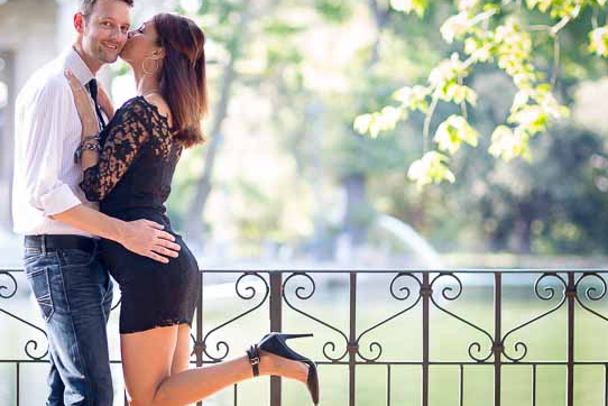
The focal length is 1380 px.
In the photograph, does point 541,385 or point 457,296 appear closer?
point 457,296

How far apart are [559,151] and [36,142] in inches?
1431

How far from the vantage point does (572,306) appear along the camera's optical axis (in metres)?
5.23

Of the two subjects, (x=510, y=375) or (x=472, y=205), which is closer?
(x=510, y=375)

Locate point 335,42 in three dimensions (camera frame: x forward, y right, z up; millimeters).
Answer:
(38092, 871, 4416)

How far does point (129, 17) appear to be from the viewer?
4.59m

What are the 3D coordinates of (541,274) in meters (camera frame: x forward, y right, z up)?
(5.29, 0.90, -0.27)

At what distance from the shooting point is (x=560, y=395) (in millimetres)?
13707

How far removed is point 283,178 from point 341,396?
3391cm

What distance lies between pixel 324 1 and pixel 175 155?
2795 cm

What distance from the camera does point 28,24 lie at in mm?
36740

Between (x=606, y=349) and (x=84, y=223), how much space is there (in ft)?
42.2

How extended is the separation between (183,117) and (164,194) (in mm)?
288

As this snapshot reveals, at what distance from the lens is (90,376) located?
14.4 feet

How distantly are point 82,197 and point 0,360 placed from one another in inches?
35.4

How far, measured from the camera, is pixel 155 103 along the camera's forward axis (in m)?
4.41

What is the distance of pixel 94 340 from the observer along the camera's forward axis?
441 centimetres

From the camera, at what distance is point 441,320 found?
897 inches

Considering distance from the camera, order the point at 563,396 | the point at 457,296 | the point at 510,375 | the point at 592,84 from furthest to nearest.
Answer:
the point at 592,84, the point at 510,375, the point at 563,396, the point at 457,296

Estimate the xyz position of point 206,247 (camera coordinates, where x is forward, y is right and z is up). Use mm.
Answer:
(34690, -2440, -1114)

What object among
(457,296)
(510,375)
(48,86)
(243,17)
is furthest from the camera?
(243,17)

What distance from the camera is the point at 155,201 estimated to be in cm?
451

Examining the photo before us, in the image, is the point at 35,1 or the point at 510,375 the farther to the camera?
the point at 35,1
